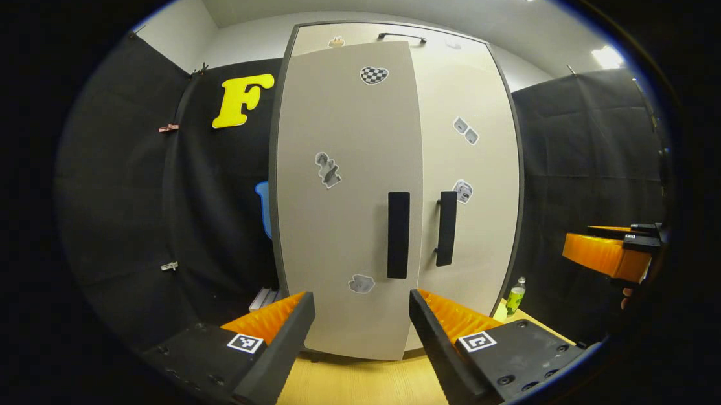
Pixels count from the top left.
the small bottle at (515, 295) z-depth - 505 millimetres
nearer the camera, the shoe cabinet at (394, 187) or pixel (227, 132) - The shoe cabinet at (394, 187)
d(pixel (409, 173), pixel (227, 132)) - 887 millimetres
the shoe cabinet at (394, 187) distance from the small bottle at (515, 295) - 669 millimetres
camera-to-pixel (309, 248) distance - 366 millimetres
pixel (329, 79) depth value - 321 millimetres
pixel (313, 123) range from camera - 337 millimetres
